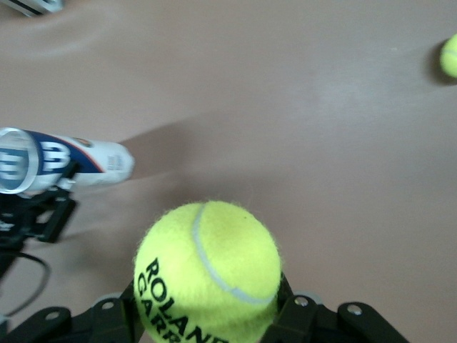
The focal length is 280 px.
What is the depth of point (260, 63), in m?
0.449
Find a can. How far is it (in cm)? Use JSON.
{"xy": [33, 157], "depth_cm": 30.8}
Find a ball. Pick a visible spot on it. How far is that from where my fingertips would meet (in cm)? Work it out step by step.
Where the fingertips would meet: pixel (211, 273), depth ≈ 16.4 cm
Ball: pixel (207, 281), depth ≈ 10.0 cm
Forward = object depth - fingertip depth = 10.0 - 16.4 = -6.4 cm
Right of the fingertips ≈ 0.3 cm
Down from the fingertips ≈ -2.0 cm
Total distance = √(forward² + right² + down²) = √((-6.4)² + 0.3² + (-2.0)²) = 6.7 cm
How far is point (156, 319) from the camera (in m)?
0.103
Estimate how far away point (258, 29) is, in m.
0.443
